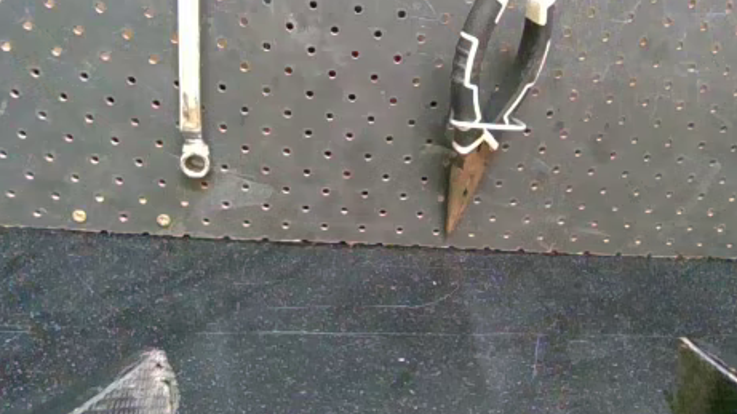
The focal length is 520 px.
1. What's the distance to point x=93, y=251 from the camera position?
Approx. 345 millimetres
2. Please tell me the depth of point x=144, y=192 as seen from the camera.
Approx. 349 millimetres
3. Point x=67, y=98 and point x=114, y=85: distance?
Approx. 29 millimetres
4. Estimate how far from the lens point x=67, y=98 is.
Approx. 320 millimetres
